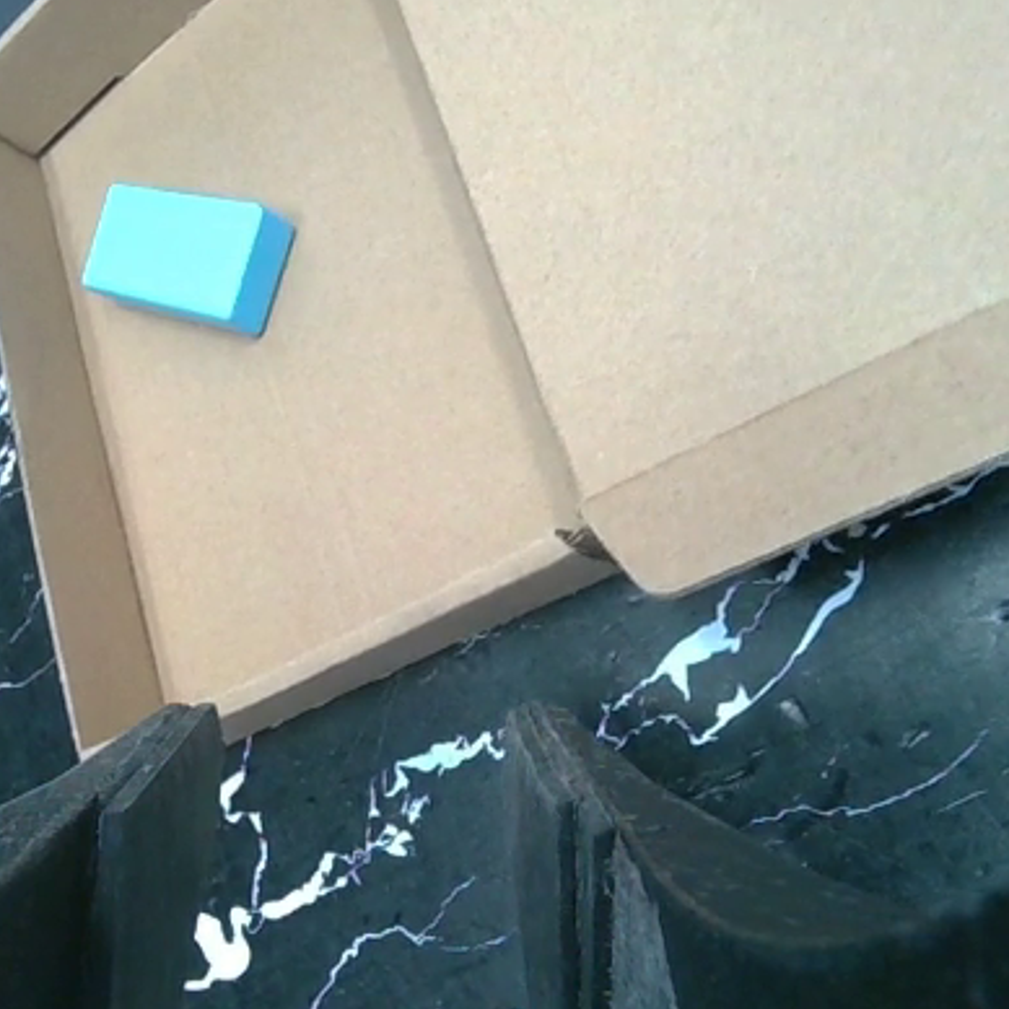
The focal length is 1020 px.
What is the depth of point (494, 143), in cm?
19.0
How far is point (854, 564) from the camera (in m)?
0.18
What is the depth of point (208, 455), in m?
0.26
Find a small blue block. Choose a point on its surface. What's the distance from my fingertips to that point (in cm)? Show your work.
Where the fingertips would meet: pixel (353, 726), depth ≈ 14.9 cm
Small blue block: pixel (195, 258), depth ≈ 25.4 cm
Ahead = object depth - fingertip depth = 25.4 - 14.9 = 10.5 cm
Right of the fingertips ≈ -4.5 cm
Down from the fingertips ≈ -10.5 cm
Total distance = √(ahead² + right² + down²) = √(10.5² + (-4.5)² + (-10.5)²) = 15.5 cm
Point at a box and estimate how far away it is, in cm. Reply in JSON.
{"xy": [675, 276], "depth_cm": 16.9}
